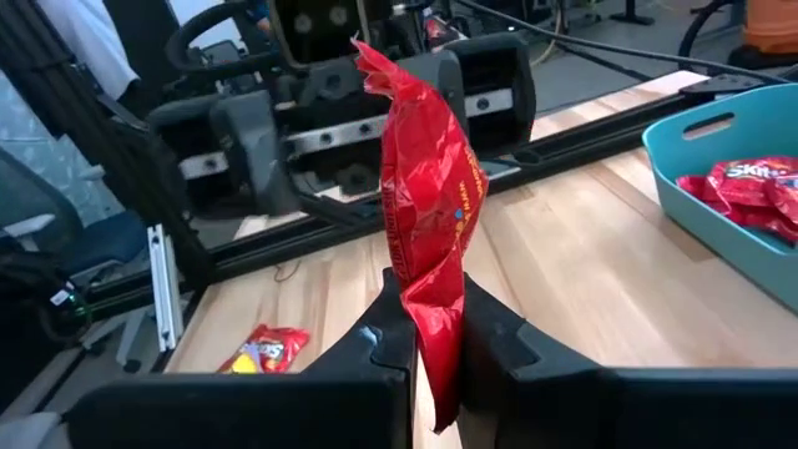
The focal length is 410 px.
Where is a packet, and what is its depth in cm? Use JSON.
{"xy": [433, 180], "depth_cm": 7.9}
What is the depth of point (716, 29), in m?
2.703
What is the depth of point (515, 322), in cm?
7.5
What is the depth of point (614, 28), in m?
3.560
